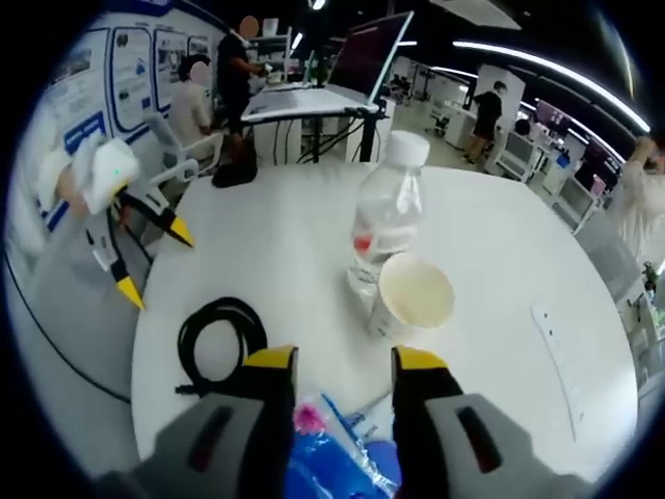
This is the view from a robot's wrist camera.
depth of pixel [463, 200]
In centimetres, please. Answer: Estimated at 44.5 centimetres.
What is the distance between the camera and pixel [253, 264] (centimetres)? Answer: The camera is 26.5 centimetres from pixel [253, 264].
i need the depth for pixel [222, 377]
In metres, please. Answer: 0.166 metres, roughly.
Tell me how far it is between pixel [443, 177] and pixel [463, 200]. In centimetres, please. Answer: Somewhere around 10.2 centimetres.
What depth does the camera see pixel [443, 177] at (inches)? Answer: Close to 20.1 inches.
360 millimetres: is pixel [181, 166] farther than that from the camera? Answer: Yes
